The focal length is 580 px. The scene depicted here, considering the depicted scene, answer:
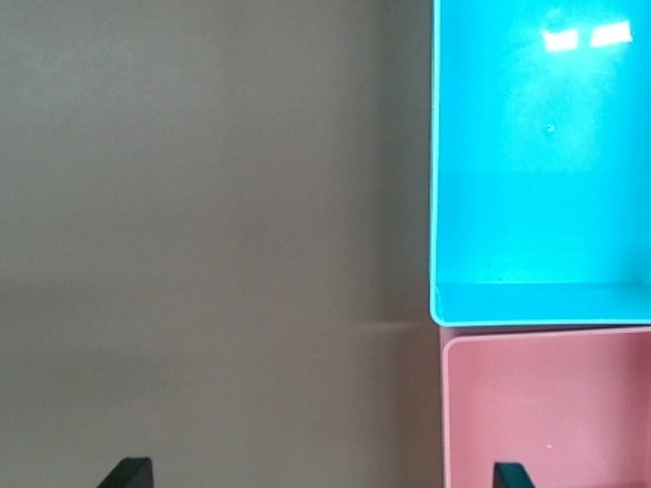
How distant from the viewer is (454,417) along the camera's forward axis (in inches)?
23.33

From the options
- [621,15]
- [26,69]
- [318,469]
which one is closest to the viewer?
[621,15]

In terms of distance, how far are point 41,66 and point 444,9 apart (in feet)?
1.24

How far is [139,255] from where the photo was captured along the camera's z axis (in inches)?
23.08

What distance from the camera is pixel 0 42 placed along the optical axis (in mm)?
559

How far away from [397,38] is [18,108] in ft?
1.19

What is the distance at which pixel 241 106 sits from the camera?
1.815 ft

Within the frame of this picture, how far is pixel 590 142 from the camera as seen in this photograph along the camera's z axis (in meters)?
0.54

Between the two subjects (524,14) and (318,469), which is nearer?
(524,14)

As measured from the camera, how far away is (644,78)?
0.52 metres

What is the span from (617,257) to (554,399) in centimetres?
16.0

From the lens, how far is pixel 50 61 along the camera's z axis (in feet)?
1.83

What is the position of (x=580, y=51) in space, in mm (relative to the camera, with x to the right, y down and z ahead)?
(236, -178, 523)

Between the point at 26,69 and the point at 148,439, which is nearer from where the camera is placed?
the point at 26,69

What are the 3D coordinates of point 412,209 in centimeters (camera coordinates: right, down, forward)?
(8.5, -3.3, 55.9)

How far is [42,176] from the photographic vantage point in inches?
22.79

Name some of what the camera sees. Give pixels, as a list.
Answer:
- blue bin (441, 127)

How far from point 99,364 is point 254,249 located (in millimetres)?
206
